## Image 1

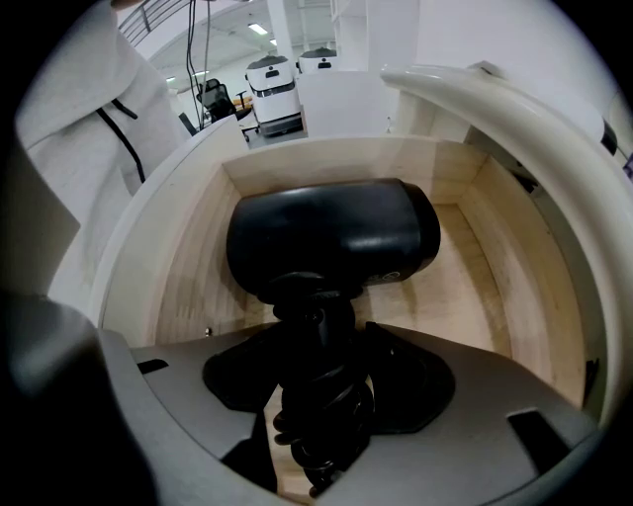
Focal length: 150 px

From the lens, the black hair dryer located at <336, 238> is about 0.077 m away.
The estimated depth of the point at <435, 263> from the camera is 0.125 m.
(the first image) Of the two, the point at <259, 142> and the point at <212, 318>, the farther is the point at <259, 142>.
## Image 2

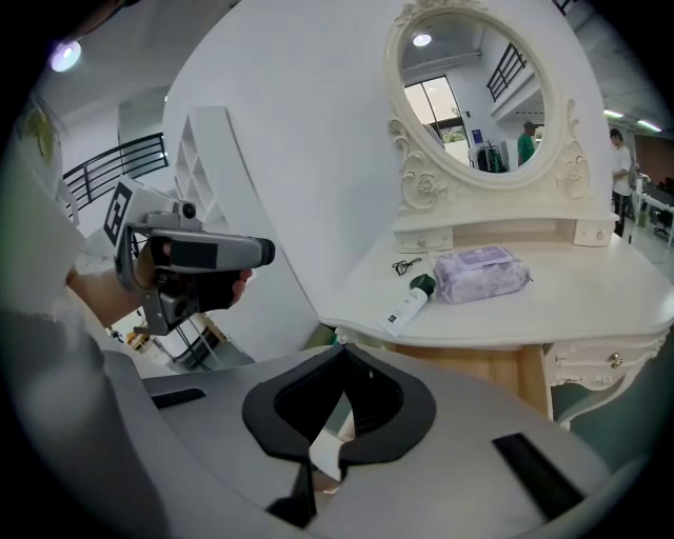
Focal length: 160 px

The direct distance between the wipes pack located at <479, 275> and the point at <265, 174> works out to 1.107 m.
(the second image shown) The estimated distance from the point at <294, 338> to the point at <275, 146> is 1.296 m.
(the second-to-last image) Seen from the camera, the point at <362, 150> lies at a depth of 0.100 m.
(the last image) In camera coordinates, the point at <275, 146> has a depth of 0.703 m.
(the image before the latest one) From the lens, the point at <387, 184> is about 0.077 m away.
